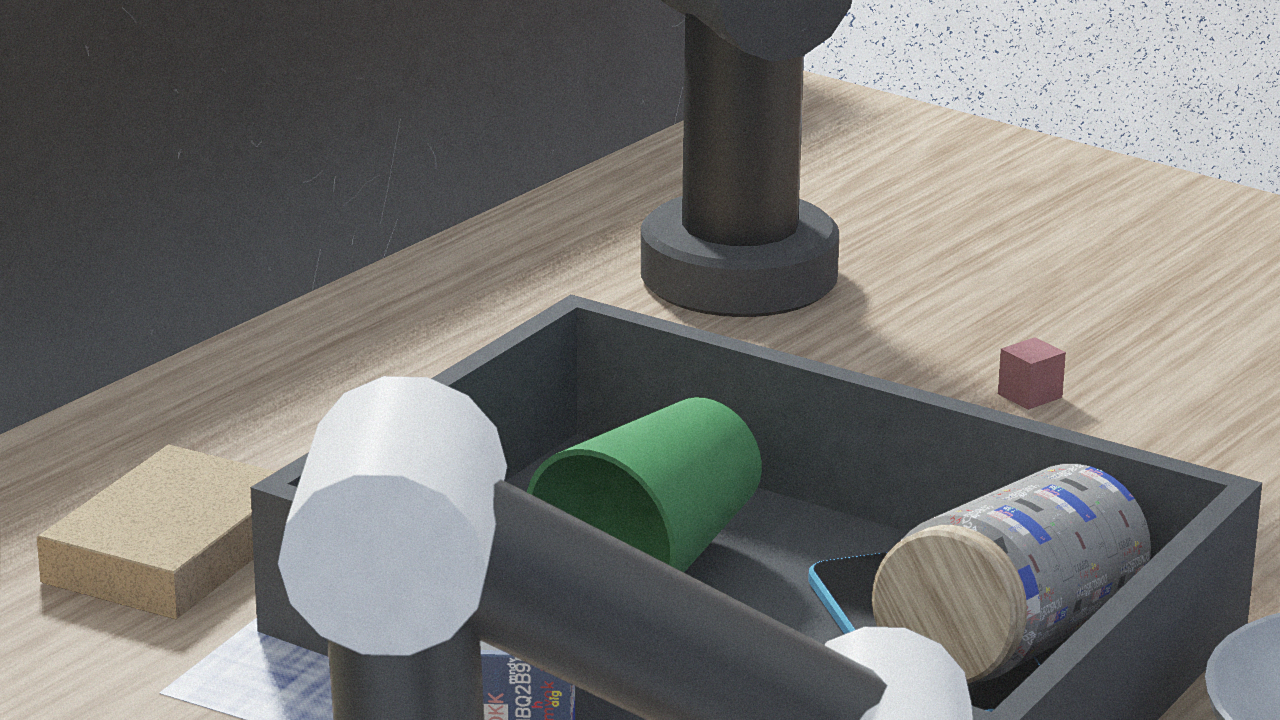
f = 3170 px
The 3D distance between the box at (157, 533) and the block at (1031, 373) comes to 0.5 m.
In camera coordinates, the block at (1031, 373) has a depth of 1.7 m.
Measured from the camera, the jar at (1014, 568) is 1.3 m away.
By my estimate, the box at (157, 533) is 1.5 m from the camera.
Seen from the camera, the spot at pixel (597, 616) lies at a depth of 0.9 m.
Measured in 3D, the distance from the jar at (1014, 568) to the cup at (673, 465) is 0.2 m.
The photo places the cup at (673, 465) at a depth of 1.5 m.
